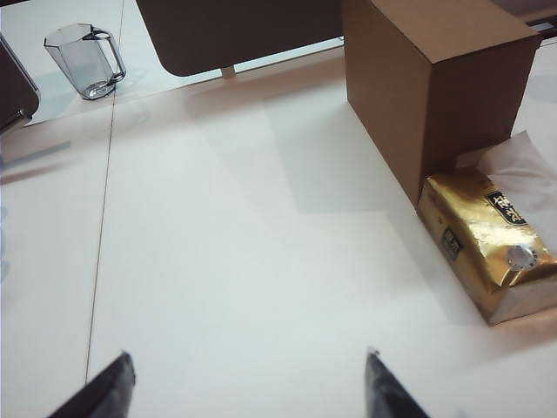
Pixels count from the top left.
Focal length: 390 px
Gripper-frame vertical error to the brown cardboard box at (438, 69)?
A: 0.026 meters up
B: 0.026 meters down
A
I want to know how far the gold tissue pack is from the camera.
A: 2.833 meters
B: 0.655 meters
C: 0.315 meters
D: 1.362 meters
C
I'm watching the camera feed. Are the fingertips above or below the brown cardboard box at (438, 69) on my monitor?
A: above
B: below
B
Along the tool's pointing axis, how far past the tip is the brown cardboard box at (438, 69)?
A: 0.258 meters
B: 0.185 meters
A
